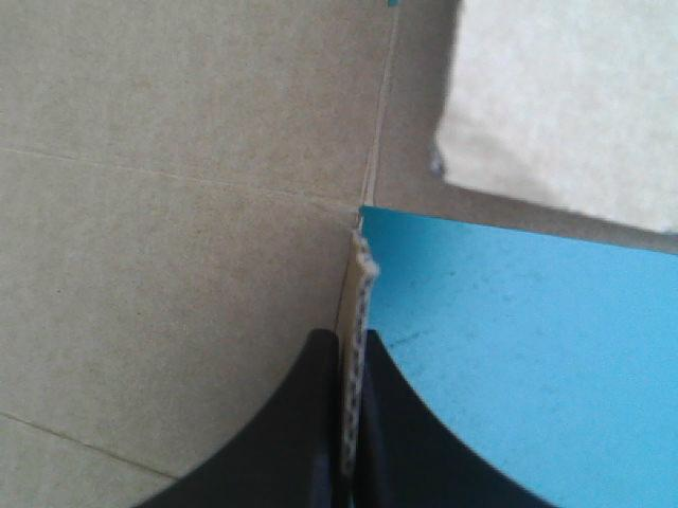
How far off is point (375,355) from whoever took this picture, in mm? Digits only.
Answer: 106
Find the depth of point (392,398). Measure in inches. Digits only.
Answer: 3.5
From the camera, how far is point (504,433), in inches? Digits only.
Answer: 10.9
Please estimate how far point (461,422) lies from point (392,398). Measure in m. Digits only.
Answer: 0.208
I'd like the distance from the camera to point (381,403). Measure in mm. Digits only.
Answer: 87
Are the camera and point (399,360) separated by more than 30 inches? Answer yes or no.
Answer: No
